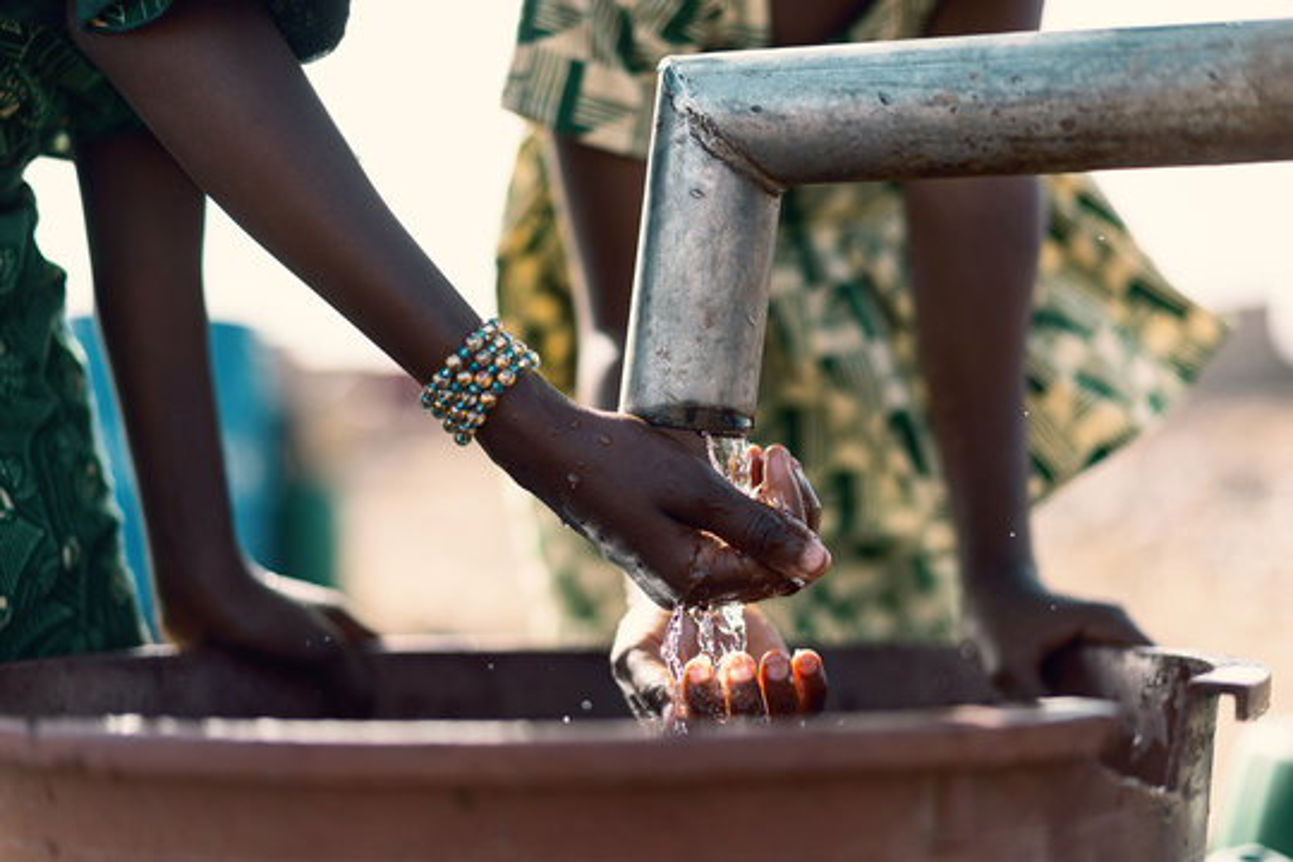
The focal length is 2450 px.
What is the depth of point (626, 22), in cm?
176.6
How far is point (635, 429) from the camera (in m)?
1.273
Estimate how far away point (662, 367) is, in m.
1.269
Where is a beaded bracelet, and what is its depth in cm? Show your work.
Location: (475, 379)
Opposite edges: (444, 422), (511, 336)
Size in pixels = sqrt((511 - 444)^2 + (422 - 336)^2) = 109 px
Actual size ≈ 5.8 cm
Depth = focal length * actual size / size in pixels = 2450 * 5.8 / 109 = 130.4 cm
